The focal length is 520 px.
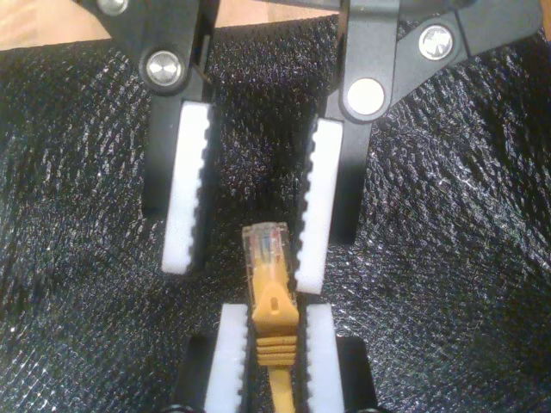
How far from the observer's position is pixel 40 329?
1.443 feet

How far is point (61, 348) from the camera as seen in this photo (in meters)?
0.44

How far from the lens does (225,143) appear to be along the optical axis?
46.7cm

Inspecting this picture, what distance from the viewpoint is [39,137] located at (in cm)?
47.0

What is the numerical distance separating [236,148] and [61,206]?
15.9 centimetres

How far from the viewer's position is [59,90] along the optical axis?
0.48 m

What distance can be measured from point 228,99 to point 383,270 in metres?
0.20

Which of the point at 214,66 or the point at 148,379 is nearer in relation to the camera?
the point at 148,379

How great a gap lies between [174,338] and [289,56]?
0.27 m

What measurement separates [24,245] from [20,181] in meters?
0.06

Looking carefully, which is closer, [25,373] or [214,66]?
[25,373]

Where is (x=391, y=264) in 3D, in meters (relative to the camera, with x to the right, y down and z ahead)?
(0.092, 0.050, 0.441)

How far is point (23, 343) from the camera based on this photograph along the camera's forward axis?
438 millimetres

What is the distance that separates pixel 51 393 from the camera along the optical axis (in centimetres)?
43.0

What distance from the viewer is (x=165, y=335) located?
43.3 centimetres

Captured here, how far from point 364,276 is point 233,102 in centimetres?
19.3

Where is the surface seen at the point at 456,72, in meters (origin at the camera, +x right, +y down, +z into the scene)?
(0.157, -0.119, 0.474)

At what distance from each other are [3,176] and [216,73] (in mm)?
208

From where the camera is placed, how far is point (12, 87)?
1.576 feet

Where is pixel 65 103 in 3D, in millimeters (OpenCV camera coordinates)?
(-195, -91, 477)
